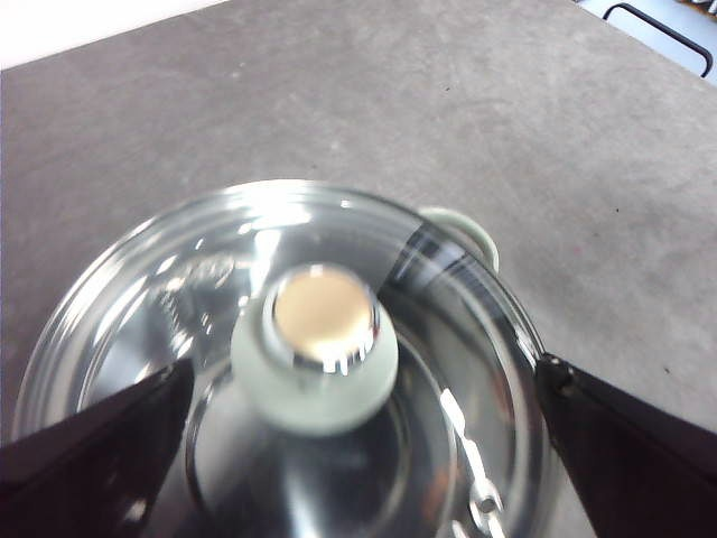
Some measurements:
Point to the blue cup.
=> I can't answer that: there isn't a blue cup in the photo.
